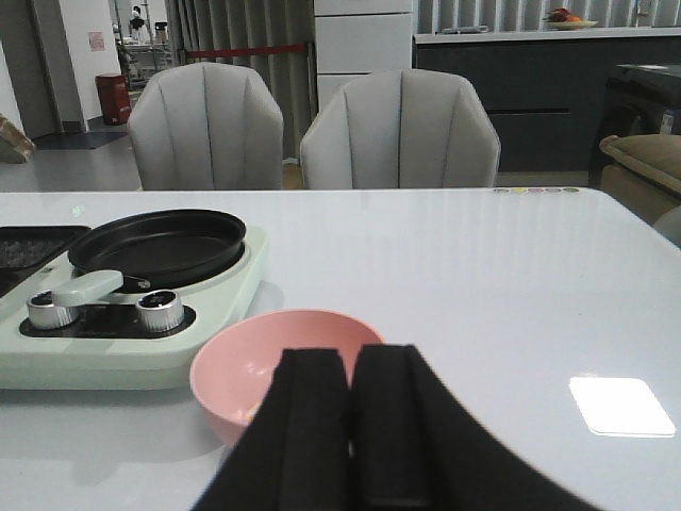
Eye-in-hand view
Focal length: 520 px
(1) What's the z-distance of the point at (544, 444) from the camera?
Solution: about 354 mm
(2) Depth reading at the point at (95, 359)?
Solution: about 370 mm
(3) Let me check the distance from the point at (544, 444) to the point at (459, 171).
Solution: about 965 mm
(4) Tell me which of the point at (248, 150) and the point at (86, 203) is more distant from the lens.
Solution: the point at (248, 150)
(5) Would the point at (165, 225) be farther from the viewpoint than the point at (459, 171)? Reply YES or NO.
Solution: NO
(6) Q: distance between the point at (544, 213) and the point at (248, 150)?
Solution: about 1167 mm
